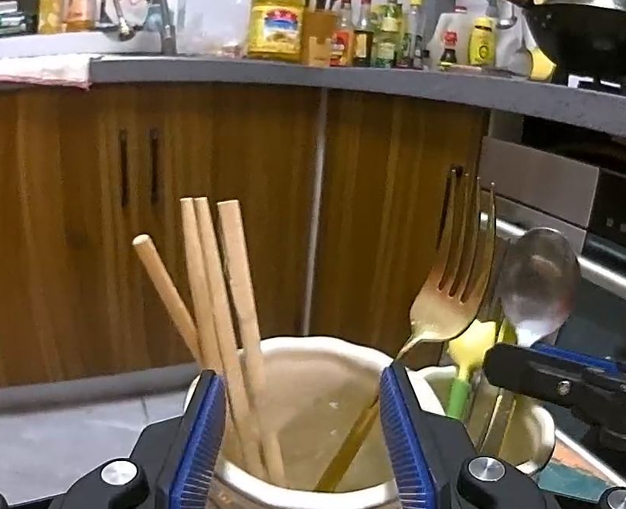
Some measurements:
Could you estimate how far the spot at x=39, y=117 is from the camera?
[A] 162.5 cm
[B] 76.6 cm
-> [B] 76.6 cm
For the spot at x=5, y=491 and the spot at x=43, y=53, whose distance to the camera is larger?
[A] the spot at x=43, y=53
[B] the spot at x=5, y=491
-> [A] the spot at x=43, y=53
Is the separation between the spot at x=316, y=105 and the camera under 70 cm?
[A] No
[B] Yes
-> [A] No
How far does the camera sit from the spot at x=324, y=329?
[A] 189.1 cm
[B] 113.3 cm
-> [B] 113.3 cm
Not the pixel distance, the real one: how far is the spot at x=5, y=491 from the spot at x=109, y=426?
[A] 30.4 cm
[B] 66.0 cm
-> [A] 30.4 cm
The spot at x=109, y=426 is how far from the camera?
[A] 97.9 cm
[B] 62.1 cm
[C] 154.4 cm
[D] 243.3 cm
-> [A] 97.9 cm
